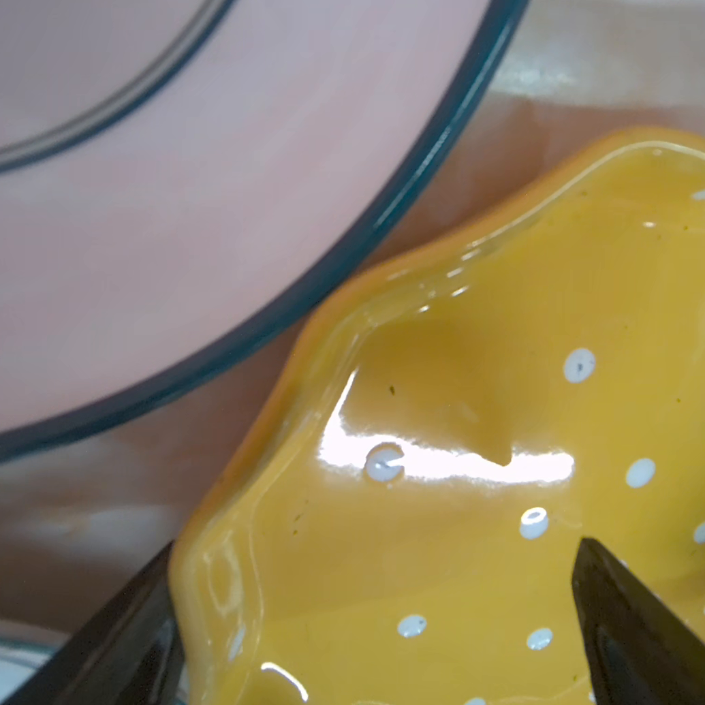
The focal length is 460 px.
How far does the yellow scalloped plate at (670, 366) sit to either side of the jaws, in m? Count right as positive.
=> 0.072
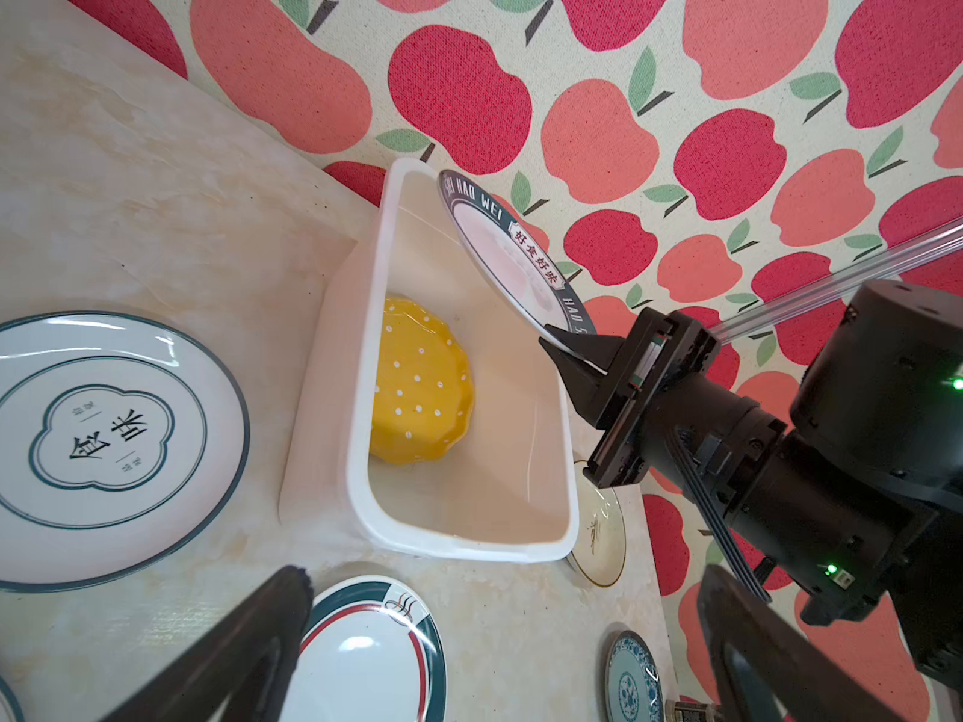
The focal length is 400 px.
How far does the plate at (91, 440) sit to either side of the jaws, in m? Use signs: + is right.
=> -0.291
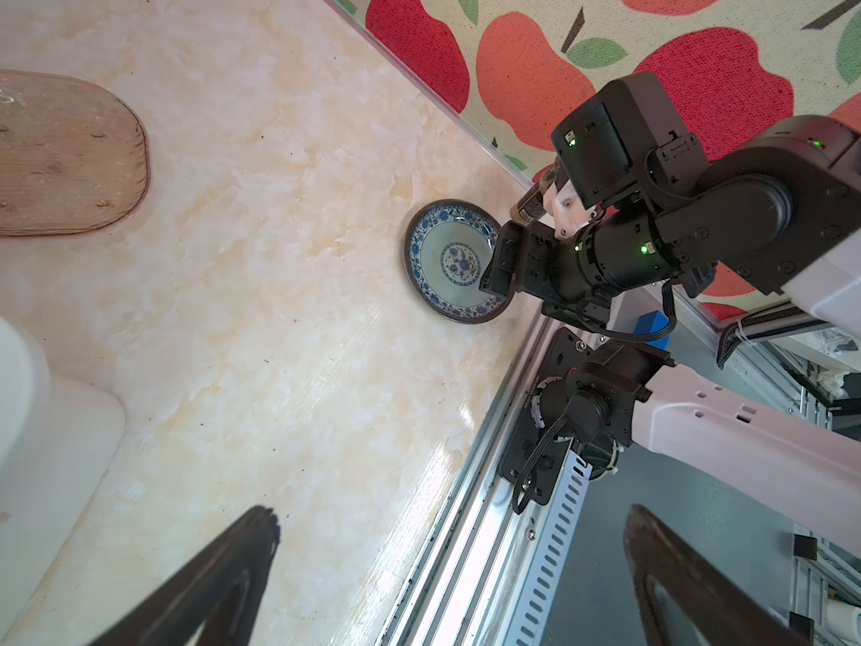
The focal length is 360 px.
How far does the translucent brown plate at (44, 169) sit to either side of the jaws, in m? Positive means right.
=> -0.348
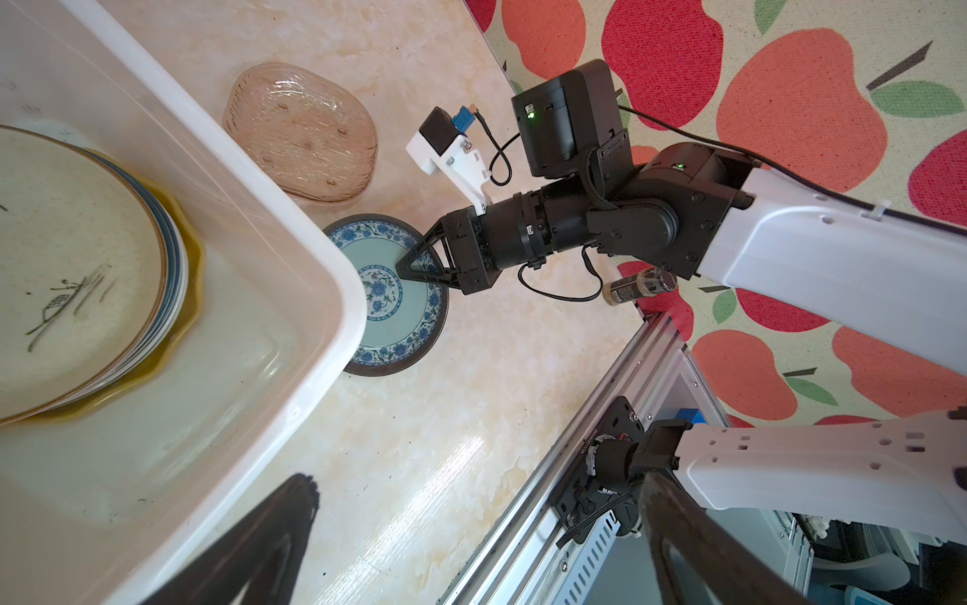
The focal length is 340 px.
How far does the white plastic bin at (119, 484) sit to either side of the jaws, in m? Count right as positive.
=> -0.270
